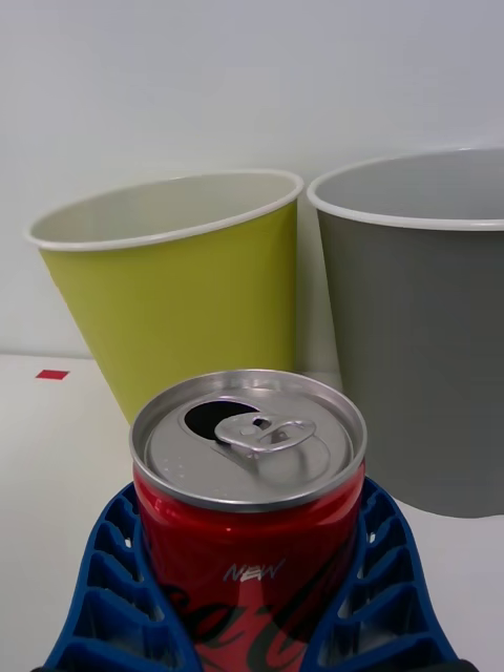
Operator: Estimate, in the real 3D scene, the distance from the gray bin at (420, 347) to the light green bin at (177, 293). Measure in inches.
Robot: 5.7
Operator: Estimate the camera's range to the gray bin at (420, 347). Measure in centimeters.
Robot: 23.0
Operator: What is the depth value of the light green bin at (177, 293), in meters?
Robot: 0.253
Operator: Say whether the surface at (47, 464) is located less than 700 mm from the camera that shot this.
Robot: yep
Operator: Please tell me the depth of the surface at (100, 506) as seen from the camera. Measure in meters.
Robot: 0.361
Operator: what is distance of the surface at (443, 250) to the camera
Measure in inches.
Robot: 7.4
